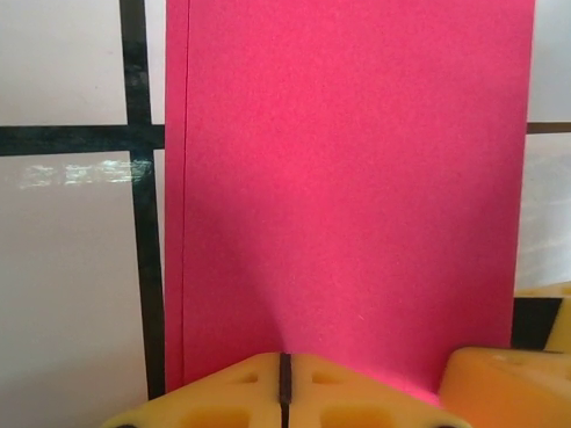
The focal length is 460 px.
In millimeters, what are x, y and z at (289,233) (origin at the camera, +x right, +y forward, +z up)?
(1, 91, -4)

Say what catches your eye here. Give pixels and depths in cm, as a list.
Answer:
- red paper (349, 159): 9.7 cm

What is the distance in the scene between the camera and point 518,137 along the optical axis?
4.61 inches

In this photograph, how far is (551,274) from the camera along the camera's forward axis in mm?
185

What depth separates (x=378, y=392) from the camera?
0.242 feet

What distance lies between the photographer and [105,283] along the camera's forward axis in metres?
0.071

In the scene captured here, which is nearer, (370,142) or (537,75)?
(370,142)

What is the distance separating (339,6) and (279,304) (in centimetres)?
6.1

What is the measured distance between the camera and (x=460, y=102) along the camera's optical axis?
4.31 inches

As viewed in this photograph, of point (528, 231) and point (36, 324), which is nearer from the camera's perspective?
point (36, 324)

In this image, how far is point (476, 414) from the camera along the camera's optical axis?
96 millimetres

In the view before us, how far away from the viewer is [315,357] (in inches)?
3.43

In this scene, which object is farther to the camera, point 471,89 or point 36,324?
point 471,89

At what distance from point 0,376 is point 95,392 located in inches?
0.57

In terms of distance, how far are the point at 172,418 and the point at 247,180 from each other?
0.134ft

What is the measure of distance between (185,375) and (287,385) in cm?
1.9

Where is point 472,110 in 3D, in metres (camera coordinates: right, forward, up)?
(0.045, 0.111, 0.025)

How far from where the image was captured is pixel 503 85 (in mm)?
113
